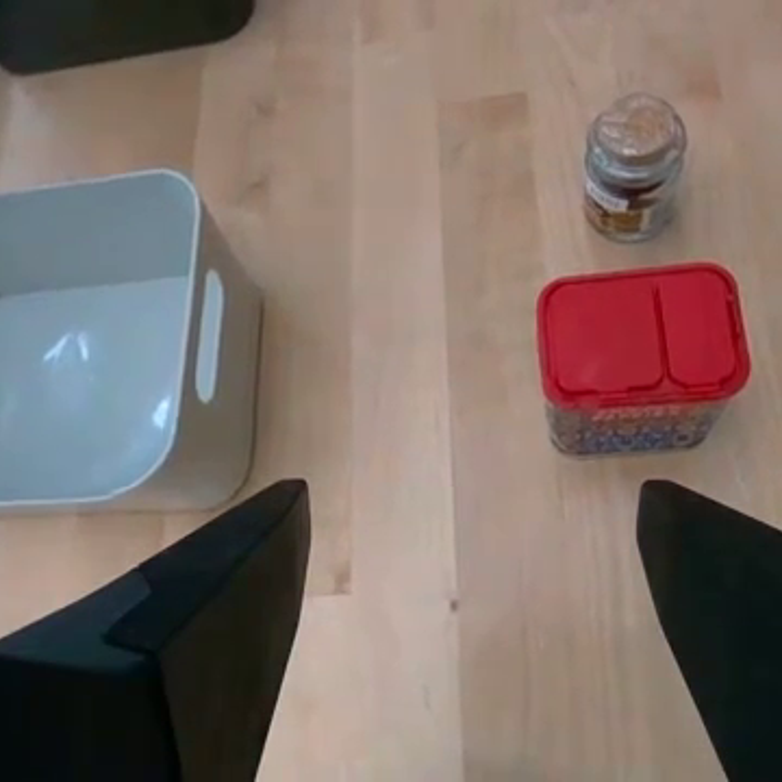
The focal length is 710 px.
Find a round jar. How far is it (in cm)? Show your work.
Location: (637, 140)
Opposite edges: (635, 94), (635, 240)
Apparent size = 240 - 94 = 146 px
Physical size ≈ 6.2 cm
Depth = focal length * physical size / apparent size = 710 * 6.2 / 146 = 30.2 cm
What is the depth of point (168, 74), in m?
0.422
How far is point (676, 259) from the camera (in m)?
0.320
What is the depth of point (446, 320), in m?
0.335
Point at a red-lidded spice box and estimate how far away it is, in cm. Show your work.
Location: (644, 335)
Opposite edges: (541, 371), (746, 349)
Apparent size = sqrt((746 - 541)^2 + (371 - 349)^2) = 206 px
Physical size ≈ 6.5 cm
Depth = focal length * physical size / apparent size = 710 * 6.5 / 206 = 22.4 cm
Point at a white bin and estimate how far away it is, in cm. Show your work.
Location: (48, 389)
Opposite edges: (11, 194), (11, 505)
Apparent size = 505 - 194 = 311 px
Physical size ≈ 15.3 cm
Depth = focal length * physical size / apparent size = 710 * 15.3 / 311 = 34.9 cm
